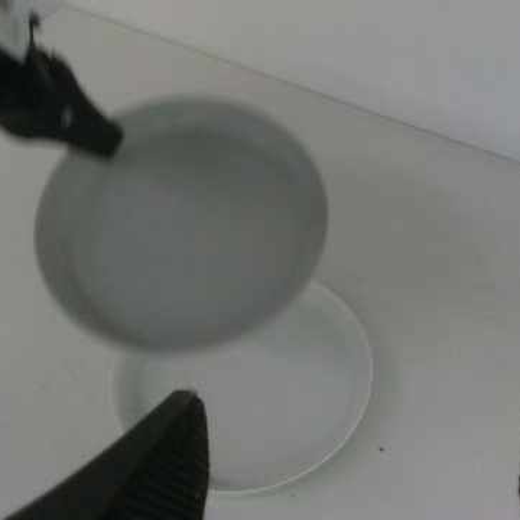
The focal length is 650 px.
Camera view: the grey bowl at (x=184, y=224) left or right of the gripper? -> left
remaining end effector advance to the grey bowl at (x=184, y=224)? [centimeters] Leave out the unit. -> 32.3
